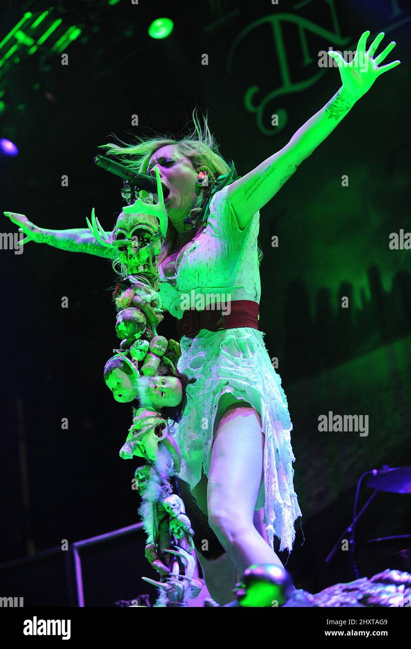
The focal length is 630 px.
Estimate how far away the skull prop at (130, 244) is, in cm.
191.6
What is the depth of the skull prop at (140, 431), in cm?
175.4
